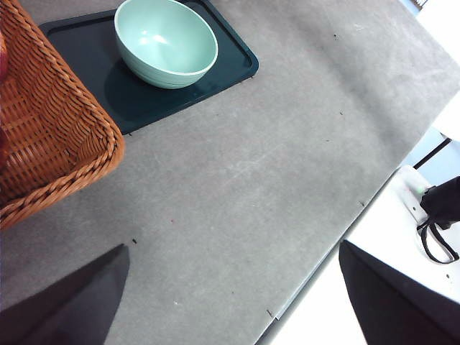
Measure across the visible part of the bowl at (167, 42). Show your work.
Real size ≈ 12.0 cm
Opposite edges: (117, 44), (218, 44)
Apparent size = 218 − 117 = 101 px
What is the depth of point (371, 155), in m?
0.529
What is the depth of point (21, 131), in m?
0.314
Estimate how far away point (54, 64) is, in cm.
29.9
